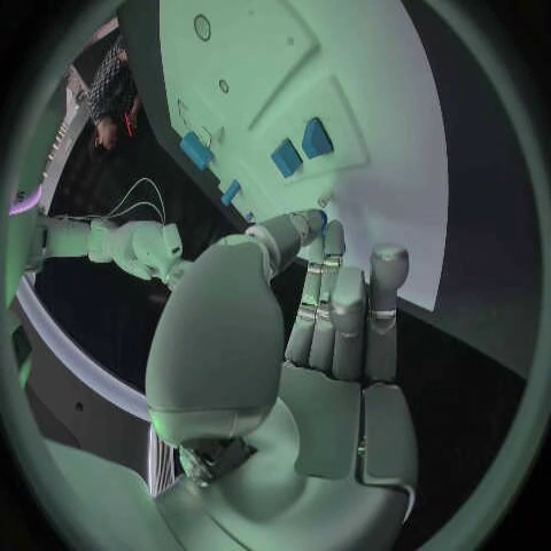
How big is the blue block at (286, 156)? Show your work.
Physical size ≈ 2.2 cm
Opposite edges: (279, 146), (295, 171)
Size in pixels = sqrt((295 - 279)^2 + (171 - 146)^2) = 30 px
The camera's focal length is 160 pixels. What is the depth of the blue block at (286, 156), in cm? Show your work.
Distance from the camera = focal length * physical size / size in pixels = 160 * 2.2 / 30 = 11.7 cm
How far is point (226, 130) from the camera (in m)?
0.16
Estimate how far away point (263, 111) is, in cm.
10.4
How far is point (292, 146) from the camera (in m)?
0.11
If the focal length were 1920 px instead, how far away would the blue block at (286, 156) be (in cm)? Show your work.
Distance from the camera = focal length * physical size / size in pixels = 1920 * 2.2 / 30 = 140.8 cm
